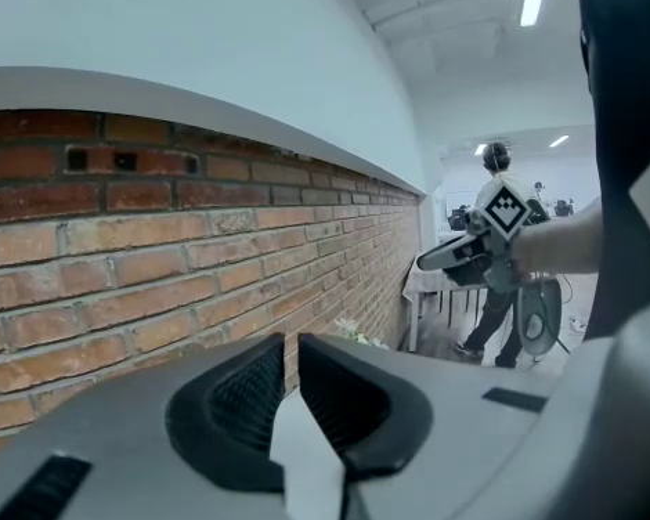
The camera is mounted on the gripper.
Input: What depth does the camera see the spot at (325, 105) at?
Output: 0.446 metres
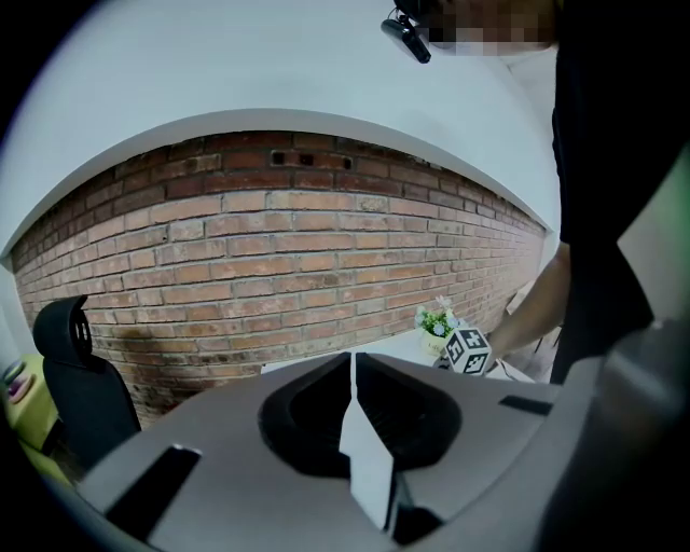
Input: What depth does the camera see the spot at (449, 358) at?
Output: 0.301 metres
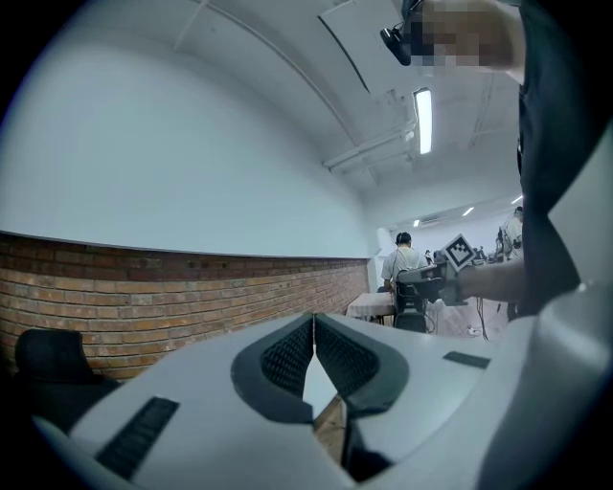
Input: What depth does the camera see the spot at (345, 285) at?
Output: 2.104 metres
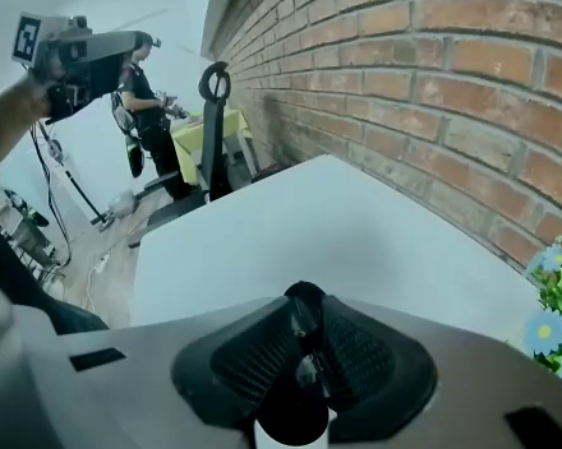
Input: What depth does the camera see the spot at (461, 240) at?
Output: 0.253 metres
